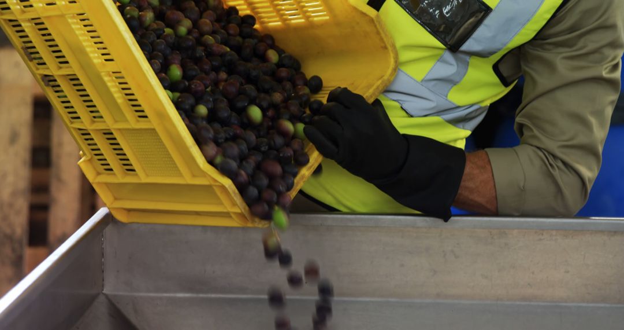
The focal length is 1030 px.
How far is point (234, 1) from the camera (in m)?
1.510
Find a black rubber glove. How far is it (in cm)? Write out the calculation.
Position in the image: (387, 154)
Endpoints: (321, 114), (455, 195)
Apparent size = √((455 - 321)² + (195 - 114)²) = 157 px
Actual size ≈ 21.0 cm
Depth = focal length × actual size / apparent size = 1030 × 21.0 / 157 = 137.8 cm
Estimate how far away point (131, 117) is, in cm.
119.5
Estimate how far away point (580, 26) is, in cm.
140.7
